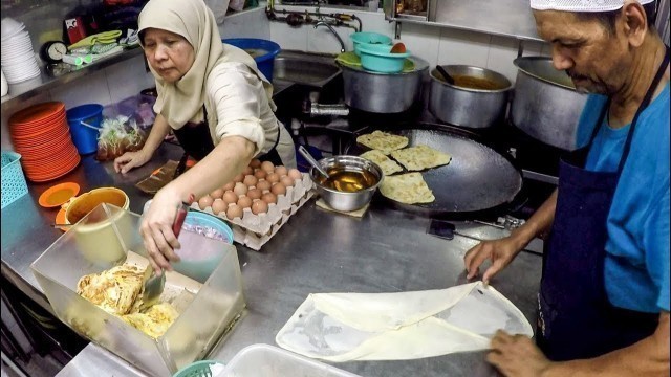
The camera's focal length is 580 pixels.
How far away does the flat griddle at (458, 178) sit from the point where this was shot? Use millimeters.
I'd say 2136 mm.
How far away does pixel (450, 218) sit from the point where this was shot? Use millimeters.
I'd say 1744 mm.
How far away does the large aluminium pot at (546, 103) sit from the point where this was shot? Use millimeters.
I'd say 2093 mm.
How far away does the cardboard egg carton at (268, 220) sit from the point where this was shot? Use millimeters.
I'd say 1578 mm.
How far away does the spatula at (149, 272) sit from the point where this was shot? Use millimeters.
I'd say 1350 mm.
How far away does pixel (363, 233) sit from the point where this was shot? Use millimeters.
I'd say 1671 mm.
